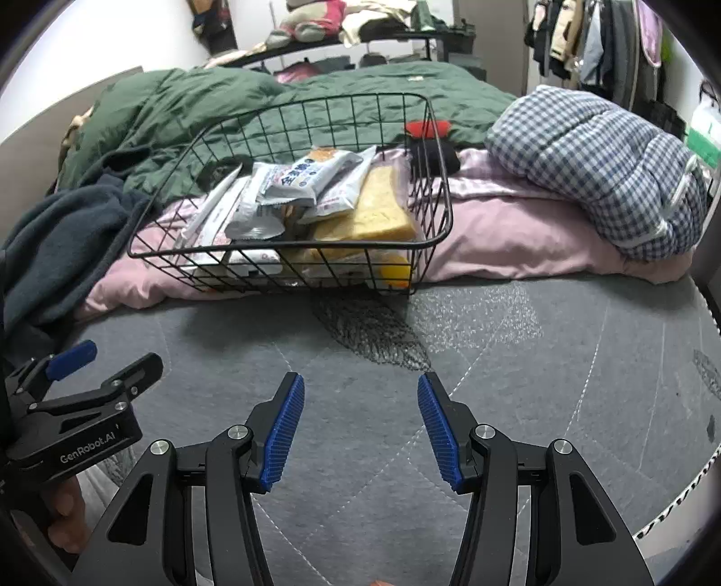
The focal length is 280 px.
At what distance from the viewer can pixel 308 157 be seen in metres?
0.251

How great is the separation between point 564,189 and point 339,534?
0.444 m

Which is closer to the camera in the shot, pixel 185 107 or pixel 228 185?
pixel 228 185

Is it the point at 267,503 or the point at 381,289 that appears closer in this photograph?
the point at 267,503

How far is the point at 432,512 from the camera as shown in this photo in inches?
6.50

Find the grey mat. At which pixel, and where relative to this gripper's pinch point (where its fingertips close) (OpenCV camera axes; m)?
(496, 383), offset (0.121, 0.037, 0.095)

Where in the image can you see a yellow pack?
(379, 212)

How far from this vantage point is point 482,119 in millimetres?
429

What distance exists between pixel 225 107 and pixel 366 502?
0.941 m

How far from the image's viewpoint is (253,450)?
70 mm

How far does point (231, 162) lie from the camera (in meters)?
0.392

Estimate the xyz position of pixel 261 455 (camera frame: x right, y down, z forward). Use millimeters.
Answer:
(-29, 44, 68)

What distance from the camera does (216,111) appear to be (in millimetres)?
584

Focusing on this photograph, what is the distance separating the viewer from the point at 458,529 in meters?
0.152

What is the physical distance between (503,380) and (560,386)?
0.064m

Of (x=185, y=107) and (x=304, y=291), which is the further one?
(x=185, y=107)

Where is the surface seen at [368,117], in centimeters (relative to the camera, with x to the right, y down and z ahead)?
(1.5, -40.6, 51.2)

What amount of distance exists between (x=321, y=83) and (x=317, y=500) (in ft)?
4.941

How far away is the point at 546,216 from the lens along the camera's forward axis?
29.7 cm
